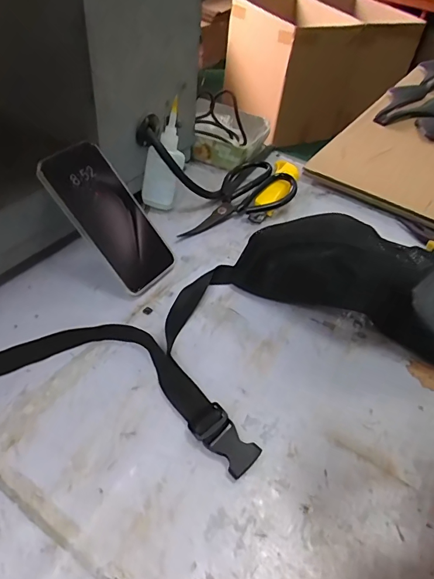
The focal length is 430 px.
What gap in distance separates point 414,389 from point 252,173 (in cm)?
40.1

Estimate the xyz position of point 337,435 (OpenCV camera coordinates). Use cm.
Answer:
(10.4, 12.6, 37.0)

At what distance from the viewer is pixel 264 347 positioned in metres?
0.43

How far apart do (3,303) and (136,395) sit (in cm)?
17.9

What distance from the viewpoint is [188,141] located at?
25.36 inches

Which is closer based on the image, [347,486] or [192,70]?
[347,486]

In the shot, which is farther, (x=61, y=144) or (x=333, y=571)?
(x=61, y=144)

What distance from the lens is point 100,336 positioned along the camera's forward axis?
0.41m

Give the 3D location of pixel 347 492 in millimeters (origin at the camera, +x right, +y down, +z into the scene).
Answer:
(103, 160, 336)

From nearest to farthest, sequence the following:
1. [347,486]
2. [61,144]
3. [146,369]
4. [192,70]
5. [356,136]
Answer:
[347,486]
[146,369]
[61,144]
[192,70]
[356,136]

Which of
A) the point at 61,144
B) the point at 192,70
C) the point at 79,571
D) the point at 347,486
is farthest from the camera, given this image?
the point at 192,70

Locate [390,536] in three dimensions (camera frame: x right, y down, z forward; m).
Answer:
(0.128, 0.182, 0.316)

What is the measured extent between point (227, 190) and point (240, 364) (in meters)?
0.27

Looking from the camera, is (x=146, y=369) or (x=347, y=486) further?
(x=146, y=369)

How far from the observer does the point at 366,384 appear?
41.3 cm

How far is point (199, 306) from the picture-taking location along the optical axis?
461mm

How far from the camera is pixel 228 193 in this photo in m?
0.59

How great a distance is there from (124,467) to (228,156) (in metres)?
0.49

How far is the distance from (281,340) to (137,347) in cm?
14.5

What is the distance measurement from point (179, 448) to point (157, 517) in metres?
0.05

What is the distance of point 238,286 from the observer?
0.48 metres

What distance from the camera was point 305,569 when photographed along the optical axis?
11.68 inches

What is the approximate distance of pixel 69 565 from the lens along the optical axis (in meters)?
0.29
